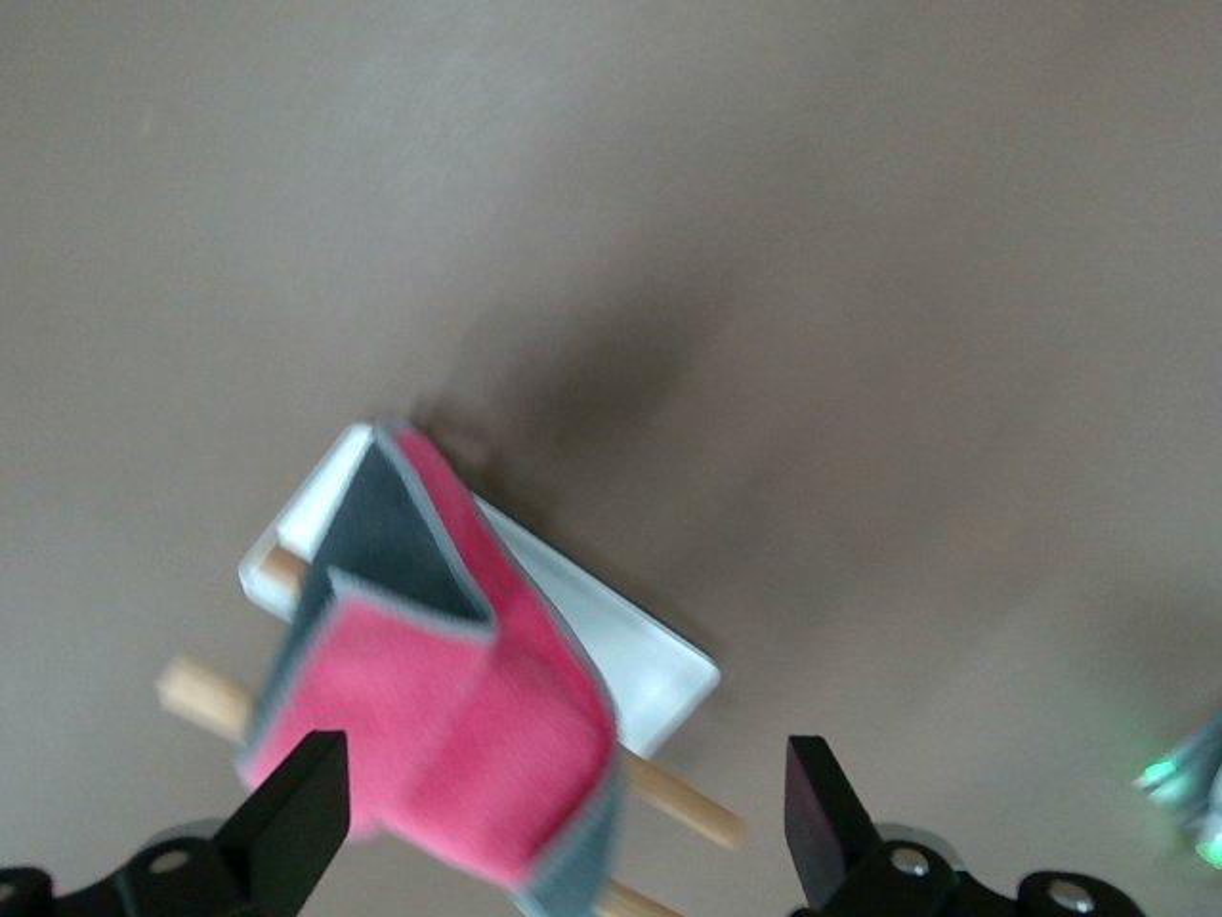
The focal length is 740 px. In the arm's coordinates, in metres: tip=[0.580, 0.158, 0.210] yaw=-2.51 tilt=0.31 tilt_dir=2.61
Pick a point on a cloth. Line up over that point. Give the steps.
Cloth: at (436, 717)
Spot straight below the gripper: (538, 434)
Gap right in the image ≈ -0.044 m
Gap up in the image ≈ -0.056 m
Image right, in the arm's axes = (cos(yaw), sin(yaw)) = (cos(-2.51), sin(-2.51)) = (-0.807, -0.590)
Image up, in the arm's axes = (-sin(yaw), cos(yaw)) = (0.590, -0.807)
Move = gap right * image right + gap up * image up = -0.044 * (-0.807, -0.590) + (-0.056) * (0.590, -0.807) = (0.002, 0.071) m
Target = tip + move = (0.580, 0.158) + (0.002, 0.071) = (0.582, 0.229) m
Length of the move = sqrt(0.002^2 + 0.071^2) = 0.071 m
Lined up already (within 0.02 m)? 0.071 >= 0.02, so no
